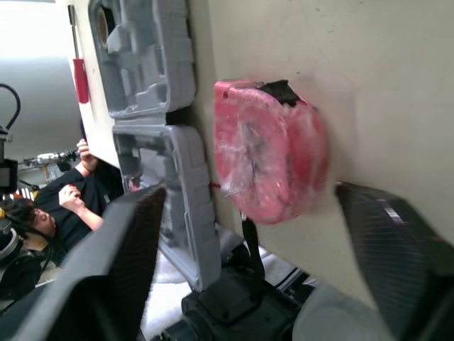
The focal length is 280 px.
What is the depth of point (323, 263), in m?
0.119
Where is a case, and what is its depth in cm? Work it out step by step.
Pixel: (157, 154)
Opposite edges: (155, 126), (186, 279)
Span in the image = √((186 - 155)² + (279 - 126)²) = 156 px
Physical span ≈ 11.7 cm
Distance from the camera = focal length · physical span / span in the image = 280 · 11.7 / 156 = 21.0 cm
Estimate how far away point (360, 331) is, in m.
0.208
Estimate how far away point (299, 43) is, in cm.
10.3
